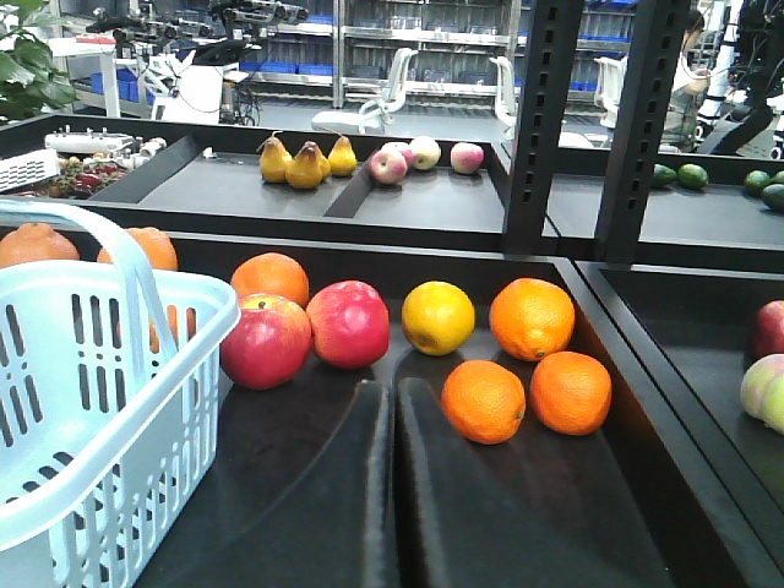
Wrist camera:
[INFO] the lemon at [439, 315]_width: 80 mm
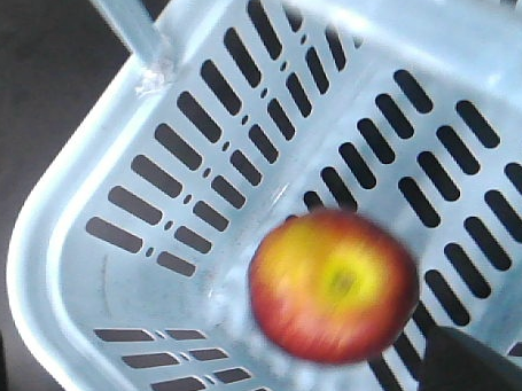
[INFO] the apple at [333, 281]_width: 75 mm
